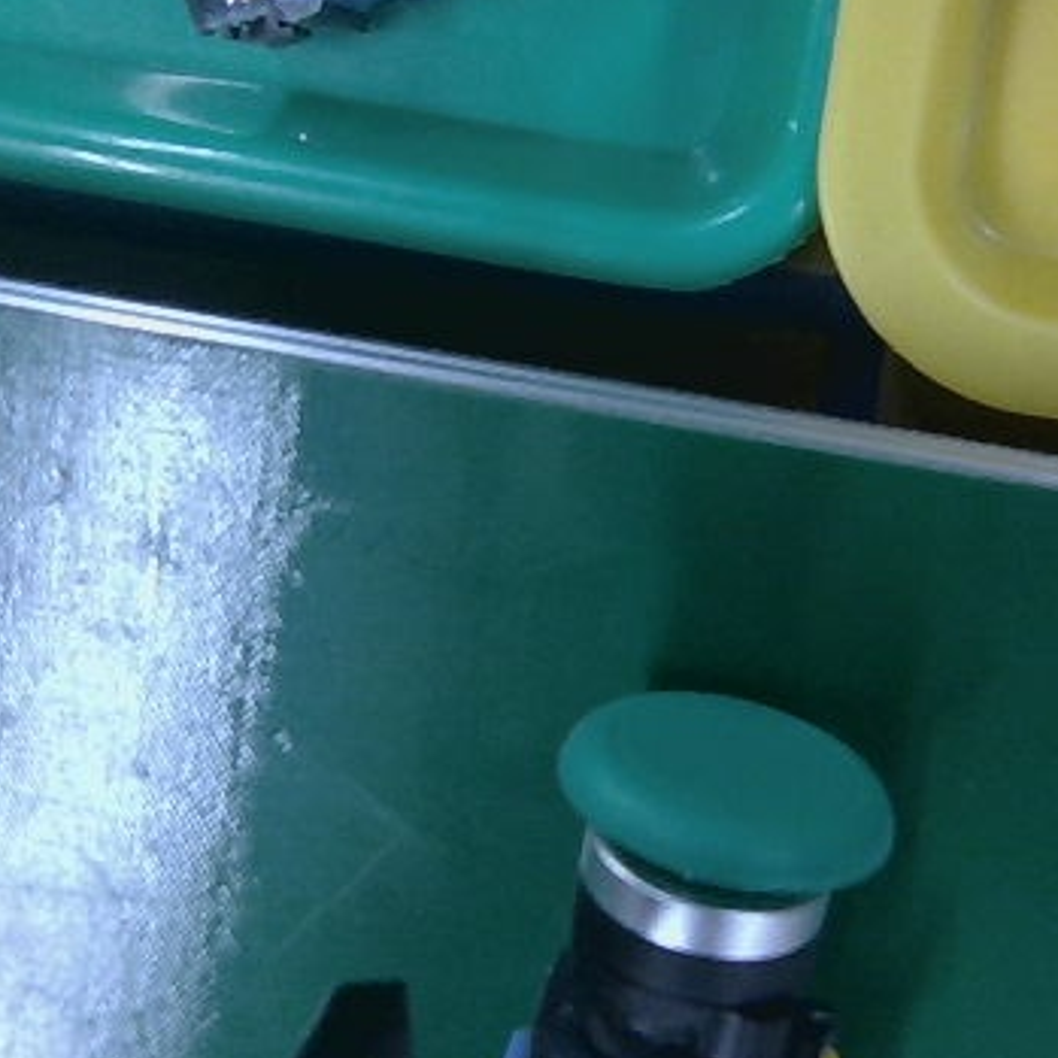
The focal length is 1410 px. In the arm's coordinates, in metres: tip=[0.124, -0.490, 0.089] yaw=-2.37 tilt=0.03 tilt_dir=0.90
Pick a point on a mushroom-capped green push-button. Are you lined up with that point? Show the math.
Mushroom-capped green push-button: pixel (729, 792)
Where the gripper would land: (826, 983)
Error right in the picture ≈ -0.011 m
Error up in the picture ≈ 0.023 m
Picture right, in the arm's axes = (cos(yaw), sin(yaw)) = (cos(-2.37), sin(-2.37)) = (-0.717, -0.697)
Picture up, in the arm's axes = (-sin(yaw), cos(yaw)) = (0.697, -0.717)
Move = error right × picture right + error up × picture up = -0.011 × (-0.717, -0.697) + 0.023 × (0.697, -0.717) = (0.024, -0.009) m
Target = tip + move = (0.124, -0.490) + (0.024, -0.009) = (0.148, -0.499) m
Length of the move = √(0.024² + (-0.009)²) = 0.026 m
Lined up (within 0.02 m)? 0.026 ≥ 0.02, so no
